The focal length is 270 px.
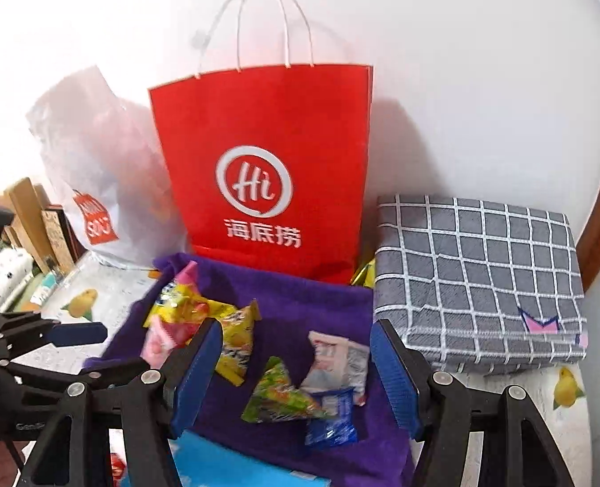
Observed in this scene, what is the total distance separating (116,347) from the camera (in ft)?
0.81

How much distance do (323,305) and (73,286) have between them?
0.43 m

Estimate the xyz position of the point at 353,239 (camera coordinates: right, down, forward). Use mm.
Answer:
(58, -4, 293)

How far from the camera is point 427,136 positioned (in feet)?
1.04

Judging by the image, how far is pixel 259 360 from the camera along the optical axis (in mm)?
274

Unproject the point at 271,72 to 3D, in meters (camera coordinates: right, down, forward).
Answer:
(-0.024, -0.146, 0.199)

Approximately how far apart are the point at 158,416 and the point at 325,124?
0.751 feet

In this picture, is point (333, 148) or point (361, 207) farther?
point (361, 207)

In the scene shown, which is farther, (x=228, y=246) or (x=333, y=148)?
(x=228, y=246)

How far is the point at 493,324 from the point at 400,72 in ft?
1.04

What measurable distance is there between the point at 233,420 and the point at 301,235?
206 mm

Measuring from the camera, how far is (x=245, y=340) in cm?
25.5

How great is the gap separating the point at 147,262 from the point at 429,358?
0.39 m

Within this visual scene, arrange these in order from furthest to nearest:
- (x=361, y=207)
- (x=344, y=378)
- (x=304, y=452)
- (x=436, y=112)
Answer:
(x=436, y=112) → (x=361, y=207) → (x=344, y=378) → (x=304, y=452)

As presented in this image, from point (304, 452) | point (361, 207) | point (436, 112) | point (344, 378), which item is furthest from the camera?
point (436, 112)

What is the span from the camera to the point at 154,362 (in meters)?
0.24

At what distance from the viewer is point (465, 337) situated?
0.23 metres

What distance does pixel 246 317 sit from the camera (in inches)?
10.06

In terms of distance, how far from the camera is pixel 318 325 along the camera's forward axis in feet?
1.00

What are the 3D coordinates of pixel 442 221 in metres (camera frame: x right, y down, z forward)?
(0.189, -0.030, 0.329)

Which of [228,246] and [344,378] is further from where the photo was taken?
[228,246]

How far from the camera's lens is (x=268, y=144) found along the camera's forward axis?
0.24m

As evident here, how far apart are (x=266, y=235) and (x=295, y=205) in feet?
0.19
